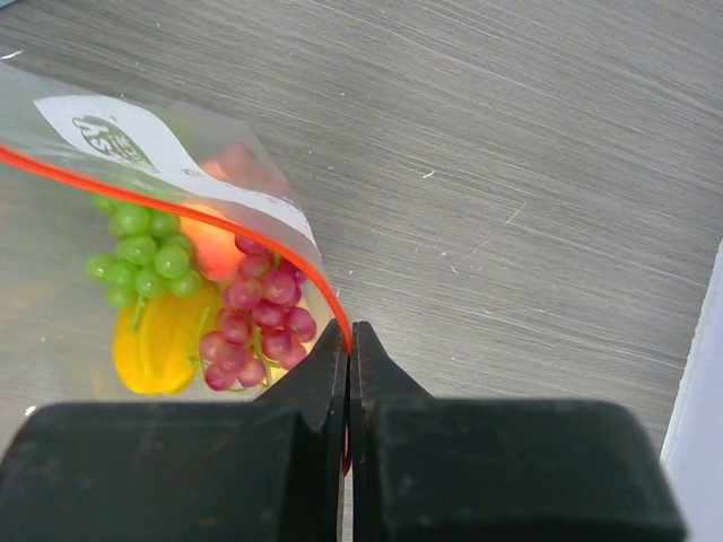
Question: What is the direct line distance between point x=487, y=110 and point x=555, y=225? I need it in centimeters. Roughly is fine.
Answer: Point x=555, y=225 lies at a distance from point x=487, y=110 of about 13 centimeters.

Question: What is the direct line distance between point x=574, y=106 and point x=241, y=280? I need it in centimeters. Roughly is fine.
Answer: Point x=241, y=280 lies at a distance from point x=574, y=106 of about 36 centimeters.

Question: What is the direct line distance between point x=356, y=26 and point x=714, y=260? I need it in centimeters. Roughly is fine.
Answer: Point x=714, y=260 lies at a distance from point x=356, y=26 of about 44 centimeters.

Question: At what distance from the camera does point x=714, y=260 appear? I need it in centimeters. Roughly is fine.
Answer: The distance between the lens and point x=714, y=260 is 46 centimeters.

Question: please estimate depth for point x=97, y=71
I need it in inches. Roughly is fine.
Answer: From where the picture was taken, point x=97, y=71 is about 13 inches away.

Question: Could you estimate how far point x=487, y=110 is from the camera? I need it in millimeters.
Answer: The distance from the camera to point x=487, y=110 is 406 millimeters.

